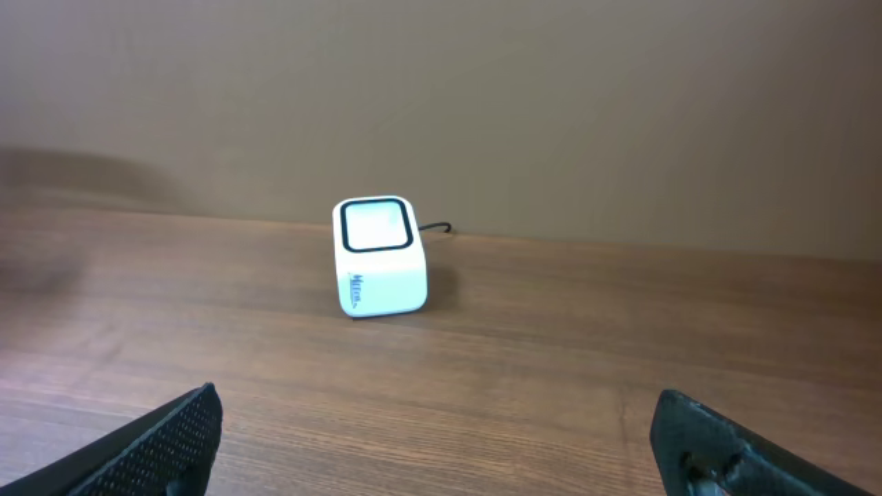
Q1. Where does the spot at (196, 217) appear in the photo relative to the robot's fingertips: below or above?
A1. above

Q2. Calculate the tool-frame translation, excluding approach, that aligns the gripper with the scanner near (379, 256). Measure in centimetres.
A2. left: 5.9 cm, down: 12.2 cm

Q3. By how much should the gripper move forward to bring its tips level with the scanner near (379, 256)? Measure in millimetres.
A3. roughly 327 mm

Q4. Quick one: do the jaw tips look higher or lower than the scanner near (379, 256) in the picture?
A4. lower

